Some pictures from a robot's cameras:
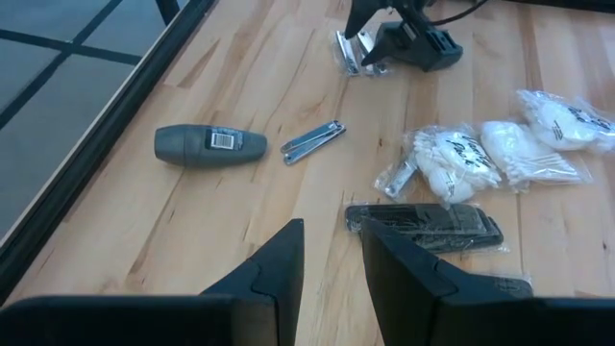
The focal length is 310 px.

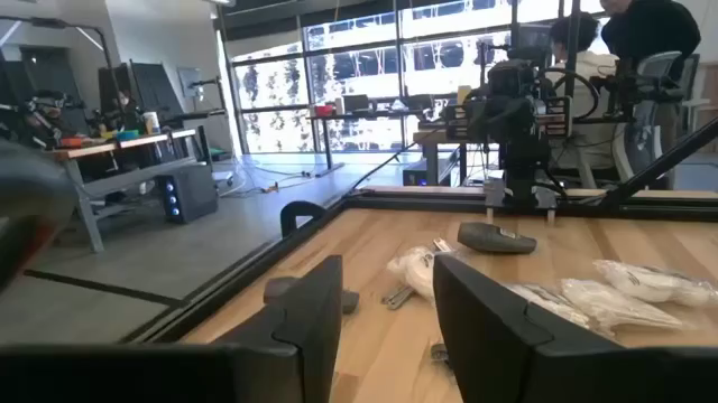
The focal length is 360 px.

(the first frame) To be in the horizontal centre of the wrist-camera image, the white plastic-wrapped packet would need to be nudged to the left.
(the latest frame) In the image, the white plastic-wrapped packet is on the right.
